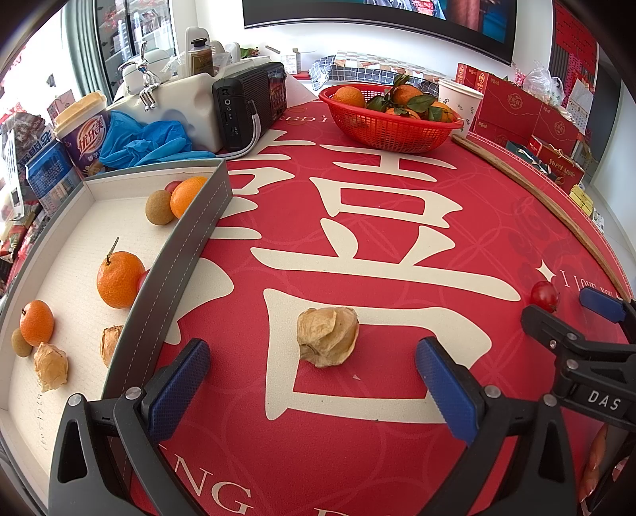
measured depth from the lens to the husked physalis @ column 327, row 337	93 mm
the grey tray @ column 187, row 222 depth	129 mm
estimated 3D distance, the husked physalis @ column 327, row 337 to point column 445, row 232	128 mm
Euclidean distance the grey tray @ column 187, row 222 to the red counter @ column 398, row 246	133 mm
